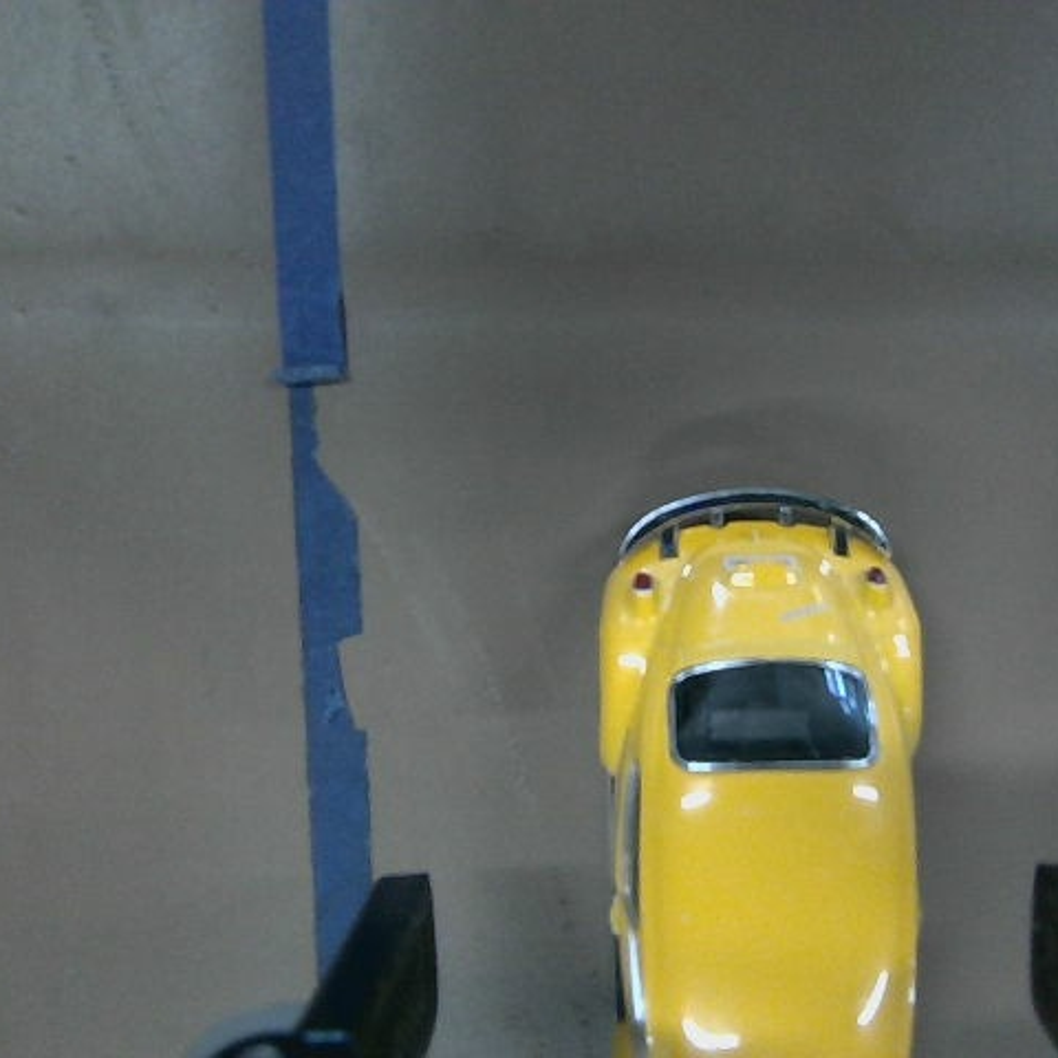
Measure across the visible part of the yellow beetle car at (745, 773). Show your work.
Physical span ≈ 4.3 cm
Edges: (609, 773), (909, 773)
Span in the image = 909 - 609 = 300 px
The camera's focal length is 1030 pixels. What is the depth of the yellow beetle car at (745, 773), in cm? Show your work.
Depth = focal length × physical span / span in the image = 1030 × 4.3 / 300 = 14.8 cm
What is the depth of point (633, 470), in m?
0.17
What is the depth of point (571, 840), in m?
0.17
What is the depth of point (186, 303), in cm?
16.4
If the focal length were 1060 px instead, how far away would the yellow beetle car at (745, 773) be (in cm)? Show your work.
Depth = focal length × physical span / span in the image = 1060 × 4.3 / 300 = 15.2 cm
